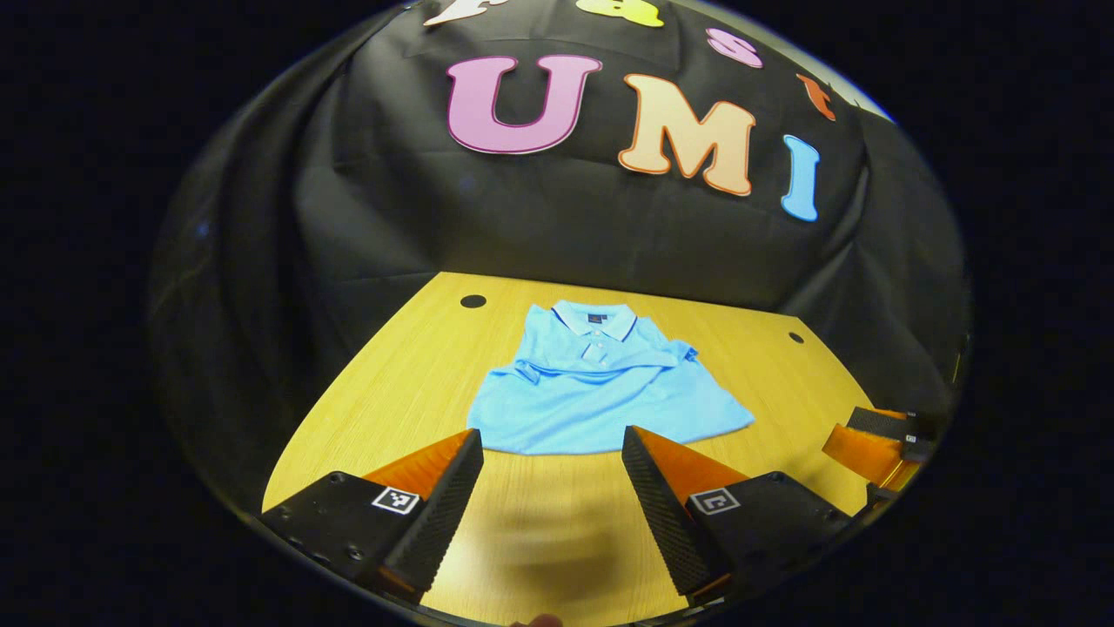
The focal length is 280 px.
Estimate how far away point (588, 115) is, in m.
0.395
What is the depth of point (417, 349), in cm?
38.9
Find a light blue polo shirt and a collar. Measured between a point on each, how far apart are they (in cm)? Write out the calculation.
Light blue polo shirt: pixel (597, 377), depth ≈ 37.8 cm
Collar: pixel (570, 312), depth ≈ 51.2 cm
Difference in the image plane ≈ 11.2 cm
Depth difference = 51.2 - 37.8 = 13.4 cm
Total distance = √(difference in the image plane² + depth difference²) = √(11.2² + 13.4²) = 17.5 cm
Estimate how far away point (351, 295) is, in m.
0.574
